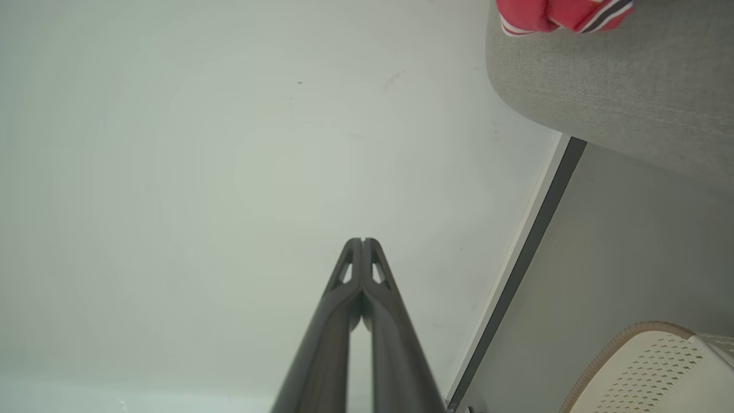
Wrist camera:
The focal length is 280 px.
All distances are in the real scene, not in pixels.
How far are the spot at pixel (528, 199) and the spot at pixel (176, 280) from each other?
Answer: About 88.5 cm
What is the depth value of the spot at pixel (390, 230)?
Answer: About 65.5 cm
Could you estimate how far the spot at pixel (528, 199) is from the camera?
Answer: About 62.8 cm
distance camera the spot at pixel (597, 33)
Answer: About 18.2 cm
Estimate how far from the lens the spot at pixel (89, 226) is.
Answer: About 61.9 cm
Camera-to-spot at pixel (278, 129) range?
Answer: About 53.6 cm
